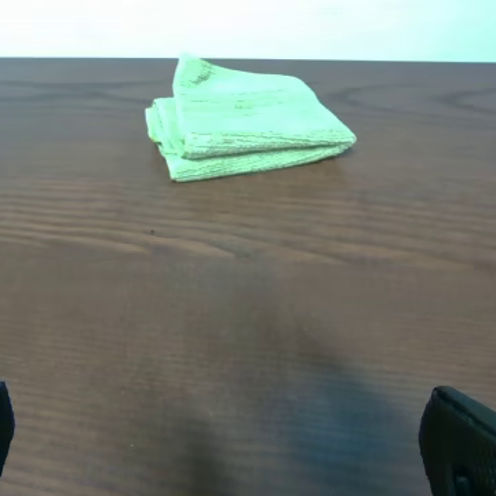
30cm of clearance, enough for the cloth? Reply YES or NO.
YES
Please tell me the depth of the cloth as seen from the camera. [cm] Just the number.
37.4
